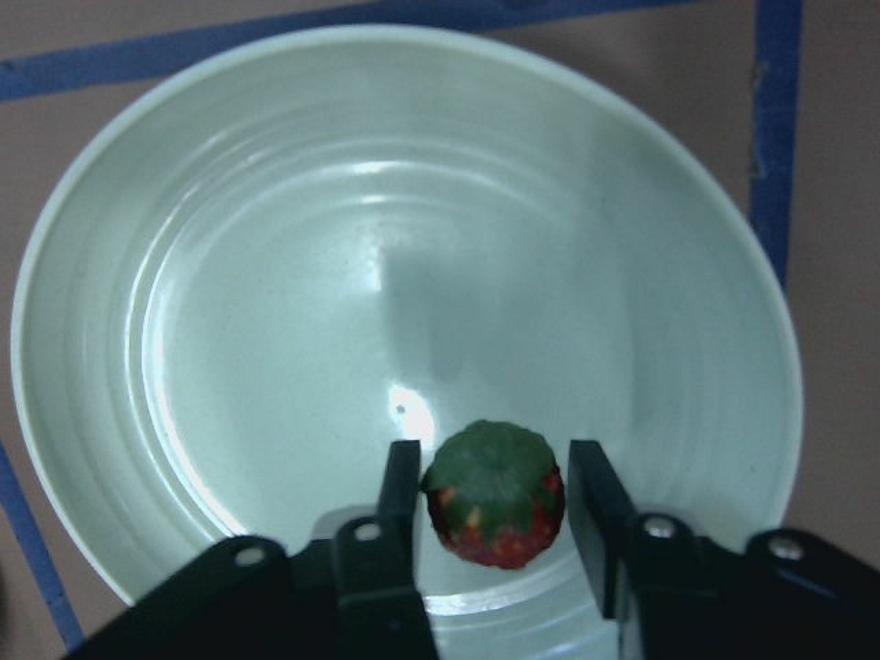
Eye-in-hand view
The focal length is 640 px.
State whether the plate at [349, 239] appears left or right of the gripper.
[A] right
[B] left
B
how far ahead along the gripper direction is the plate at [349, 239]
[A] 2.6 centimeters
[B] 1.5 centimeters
B
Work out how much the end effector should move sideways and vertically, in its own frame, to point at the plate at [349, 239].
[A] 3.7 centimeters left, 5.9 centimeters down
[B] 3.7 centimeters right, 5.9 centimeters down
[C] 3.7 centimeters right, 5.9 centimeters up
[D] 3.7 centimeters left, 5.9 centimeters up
D
